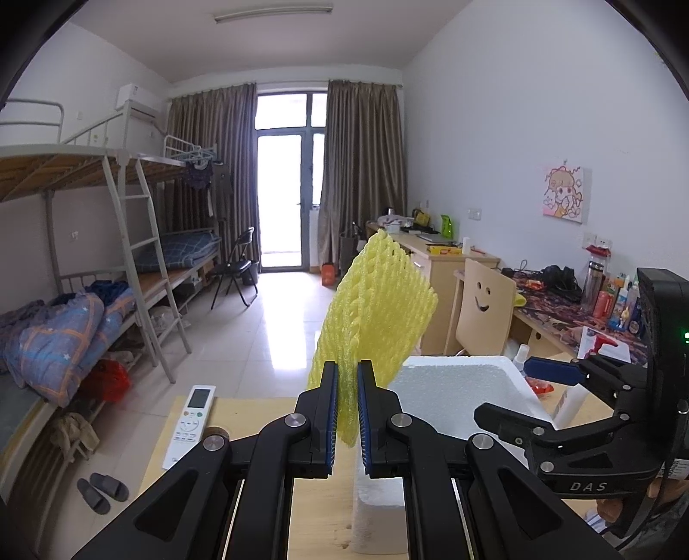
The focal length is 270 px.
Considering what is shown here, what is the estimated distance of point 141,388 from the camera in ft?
4.13

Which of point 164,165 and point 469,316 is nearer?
point 469,316

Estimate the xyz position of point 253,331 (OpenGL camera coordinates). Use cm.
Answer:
(-76.5, -25.9, -208.5)

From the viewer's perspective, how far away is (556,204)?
103.0 centimetres

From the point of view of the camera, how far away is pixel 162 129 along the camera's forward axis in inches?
93.82

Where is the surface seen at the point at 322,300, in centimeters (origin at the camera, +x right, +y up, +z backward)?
(-24.9, -1.0, -274.7)

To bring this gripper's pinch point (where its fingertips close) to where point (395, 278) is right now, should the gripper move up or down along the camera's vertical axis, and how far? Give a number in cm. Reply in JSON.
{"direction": "up", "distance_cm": 4.7}

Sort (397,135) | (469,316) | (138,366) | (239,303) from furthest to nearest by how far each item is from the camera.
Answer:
(397,135) > (239,303) > (138,366) > (469,316)

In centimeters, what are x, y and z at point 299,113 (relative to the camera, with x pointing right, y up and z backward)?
(-64.5, 251.7, -290.6)

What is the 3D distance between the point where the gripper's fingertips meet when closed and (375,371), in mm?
15

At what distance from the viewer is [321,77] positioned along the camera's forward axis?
260.5 centimetres

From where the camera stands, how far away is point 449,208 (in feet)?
7.39

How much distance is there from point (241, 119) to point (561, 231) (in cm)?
357.4

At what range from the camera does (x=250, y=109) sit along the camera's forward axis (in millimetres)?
2640

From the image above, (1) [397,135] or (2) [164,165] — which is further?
(1) [397,135]

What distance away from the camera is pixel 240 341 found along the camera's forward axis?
6.326 ft

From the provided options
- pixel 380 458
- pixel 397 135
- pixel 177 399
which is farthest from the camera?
pixel 397 135

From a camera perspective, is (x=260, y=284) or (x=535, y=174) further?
(x=260, y=284)

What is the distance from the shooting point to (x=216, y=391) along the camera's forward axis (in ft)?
4.53

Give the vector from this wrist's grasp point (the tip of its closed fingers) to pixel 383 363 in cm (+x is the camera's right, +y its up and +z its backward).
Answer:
(2.0, 0.1, -0.6)

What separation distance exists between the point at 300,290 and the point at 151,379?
6.308 ft

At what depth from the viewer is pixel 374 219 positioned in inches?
131.83

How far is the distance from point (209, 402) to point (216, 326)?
1.98 metres

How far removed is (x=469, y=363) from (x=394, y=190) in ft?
11.11

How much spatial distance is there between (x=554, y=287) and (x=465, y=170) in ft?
4.57

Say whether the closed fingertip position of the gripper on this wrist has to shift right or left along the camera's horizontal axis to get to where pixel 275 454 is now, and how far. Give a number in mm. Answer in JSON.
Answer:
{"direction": "left", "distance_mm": 19}

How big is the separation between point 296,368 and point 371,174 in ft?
8.66
